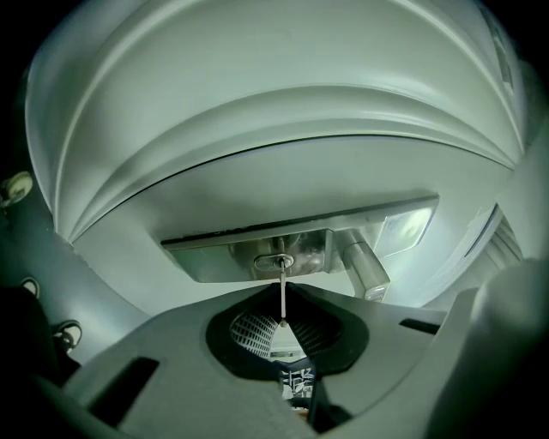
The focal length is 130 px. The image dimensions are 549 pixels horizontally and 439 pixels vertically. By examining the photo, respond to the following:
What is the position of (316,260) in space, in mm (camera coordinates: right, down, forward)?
(37, 39, 117)

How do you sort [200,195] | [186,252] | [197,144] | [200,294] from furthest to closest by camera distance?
[200,294] > [186,252] > [200,195] > [197,144]

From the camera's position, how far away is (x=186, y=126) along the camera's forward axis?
6.0 cm

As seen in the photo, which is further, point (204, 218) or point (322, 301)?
point (204, 218)

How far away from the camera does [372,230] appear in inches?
3.77

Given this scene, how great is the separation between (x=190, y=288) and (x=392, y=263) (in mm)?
334

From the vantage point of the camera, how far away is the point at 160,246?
0.13 m

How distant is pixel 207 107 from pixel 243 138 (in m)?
0.03

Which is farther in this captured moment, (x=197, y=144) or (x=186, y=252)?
(x=186, y=252)

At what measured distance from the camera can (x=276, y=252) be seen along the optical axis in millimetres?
112

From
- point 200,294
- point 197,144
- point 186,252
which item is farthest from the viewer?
point 200,294

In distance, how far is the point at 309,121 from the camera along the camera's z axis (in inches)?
2.55

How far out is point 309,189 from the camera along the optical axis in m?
0.09

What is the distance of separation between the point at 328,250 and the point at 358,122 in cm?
10.2

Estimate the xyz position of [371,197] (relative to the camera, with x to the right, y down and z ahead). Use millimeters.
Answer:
(79, -18, 95)

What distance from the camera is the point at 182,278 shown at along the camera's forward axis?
6.55 inches

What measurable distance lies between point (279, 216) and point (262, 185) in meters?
0.03

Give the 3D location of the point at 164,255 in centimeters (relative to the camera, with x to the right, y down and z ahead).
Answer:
(-15.1, 4.7, 13.7)

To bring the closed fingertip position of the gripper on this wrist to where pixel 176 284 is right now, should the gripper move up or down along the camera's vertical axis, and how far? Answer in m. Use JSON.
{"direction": "down", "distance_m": 0.061}

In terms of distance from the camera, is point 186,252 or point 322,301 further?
point 186,252

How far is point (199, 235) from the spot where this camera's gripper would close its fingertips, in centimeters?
9.2

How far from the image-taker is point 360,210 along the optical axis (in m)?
0.10

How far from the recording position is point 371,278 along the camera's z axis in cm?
7.4

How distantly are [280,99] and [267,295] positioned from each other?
123mm

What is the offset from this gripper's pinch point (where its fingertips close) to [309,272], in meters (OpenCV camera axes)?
(0.025, 0.002, 0.018)

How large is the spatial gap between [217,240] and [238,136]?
3.38 inches

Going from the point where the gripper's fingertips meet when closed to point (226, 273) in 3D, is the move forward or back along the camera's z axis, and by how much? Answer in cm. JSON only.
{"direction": "forward", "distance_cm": 2.1}
